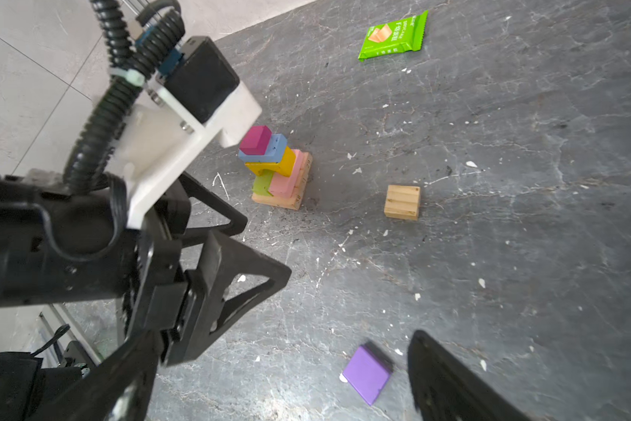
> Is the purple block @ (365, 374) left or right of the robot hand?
right
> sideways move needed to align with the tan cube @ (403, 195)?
12.3 centimeters right
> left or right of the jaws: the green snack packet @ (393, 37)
right
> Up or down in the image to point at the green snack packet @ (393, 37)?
up
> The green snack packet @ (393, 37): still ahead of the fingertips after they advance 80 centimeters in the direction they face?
nope
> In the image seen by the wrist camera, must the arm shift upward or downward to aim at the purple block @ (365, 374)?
down
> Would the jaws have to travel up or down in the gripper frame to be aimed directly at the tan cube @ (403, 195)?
down
